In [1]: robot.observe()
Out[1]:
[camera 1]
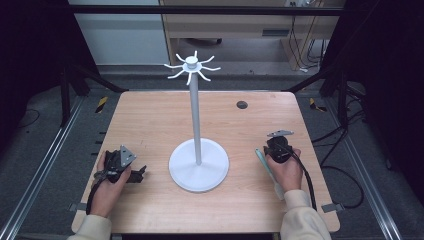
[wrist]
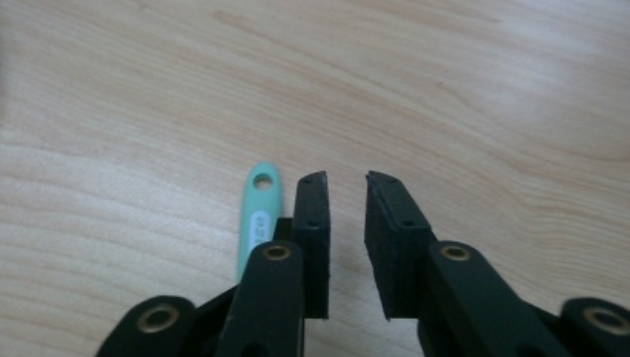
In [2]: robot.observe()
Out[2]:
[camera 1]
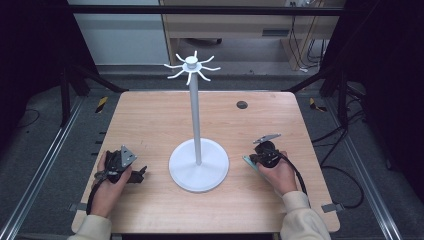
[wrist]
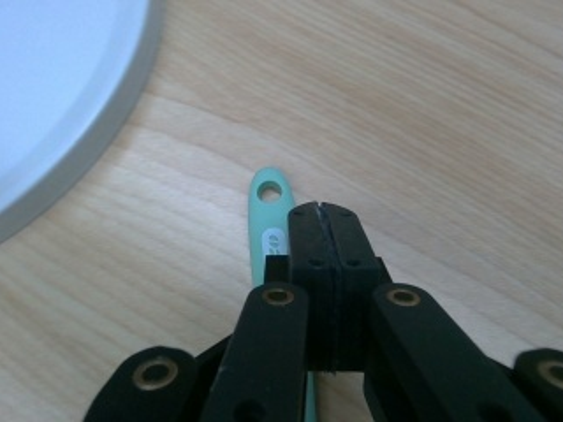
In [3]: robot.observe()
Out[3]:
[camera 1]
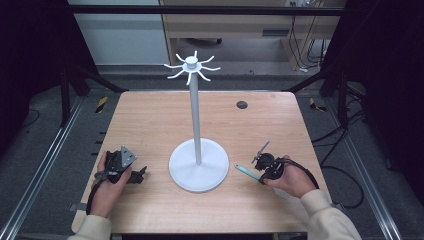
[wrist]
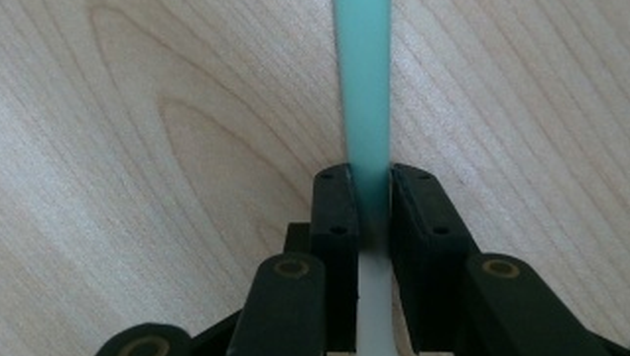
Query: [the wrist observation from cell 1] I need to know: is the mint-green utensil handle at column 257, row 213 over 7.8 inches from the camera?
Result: No
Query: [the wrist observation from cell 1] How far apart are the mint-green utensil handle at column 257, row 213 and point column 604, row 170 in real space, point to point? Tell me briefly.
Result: 6.3 inches
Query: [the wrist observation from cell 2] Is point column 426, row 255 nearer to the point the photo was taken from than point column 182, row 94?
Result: Yes
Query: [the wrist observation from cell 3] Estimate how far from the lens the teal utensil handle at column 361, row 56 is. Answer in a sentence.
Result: It's roughly 3.4 inches from the lens.
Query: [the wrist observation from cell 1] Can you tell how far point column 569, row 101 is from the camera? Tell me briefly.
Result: Close to 6.5 inches.
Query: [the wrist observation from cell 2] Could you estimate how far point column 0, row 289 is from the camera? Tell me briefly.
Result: 4.8 inches, roughly.
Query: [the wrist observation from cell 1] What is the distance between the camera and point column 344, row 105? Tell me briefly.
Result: Approximately 6.1 inches.
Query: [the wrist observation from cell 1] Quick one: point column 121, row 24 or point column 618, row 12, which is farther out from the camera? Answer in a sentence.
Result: I'd go with point column 618, row 12.
